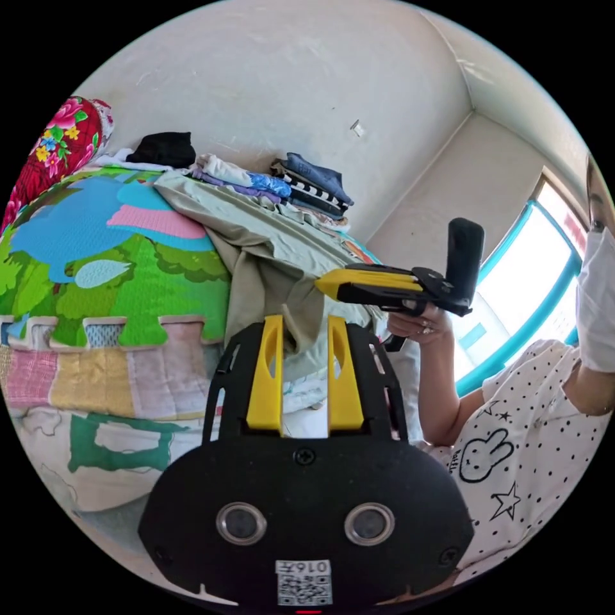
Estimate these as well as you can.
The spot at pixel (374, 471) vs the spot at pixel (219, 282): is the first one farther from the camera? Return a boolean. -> False
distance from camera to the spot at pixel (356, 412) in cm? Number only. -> 6.4
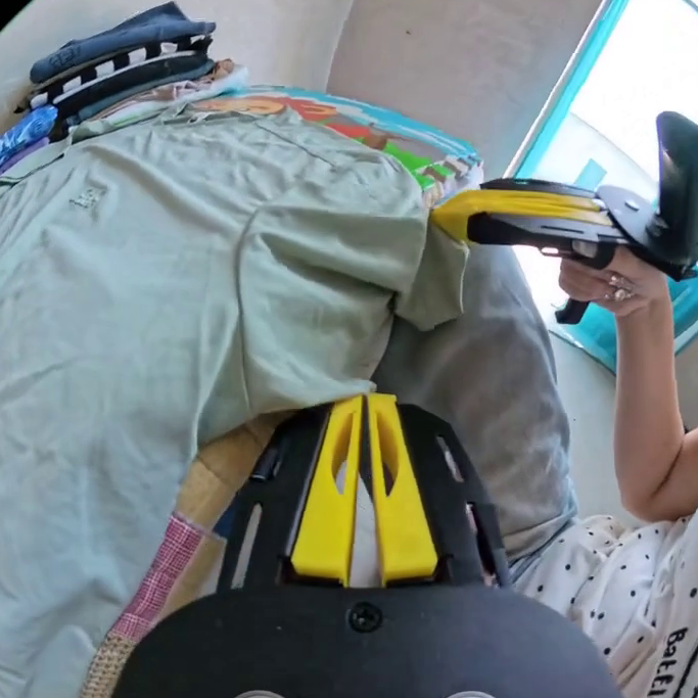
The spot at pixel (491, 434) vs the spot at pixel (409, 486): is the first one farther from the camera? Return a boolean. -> True
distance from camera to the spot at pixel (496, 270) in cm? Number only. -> 32.9
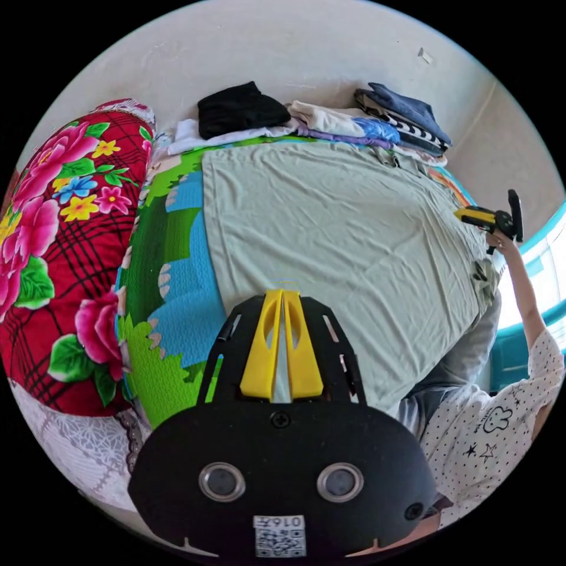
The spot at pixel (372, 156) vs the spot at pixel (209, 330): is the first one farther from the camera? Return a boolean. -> True
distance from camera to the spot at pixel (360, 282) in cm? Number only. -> 28.9
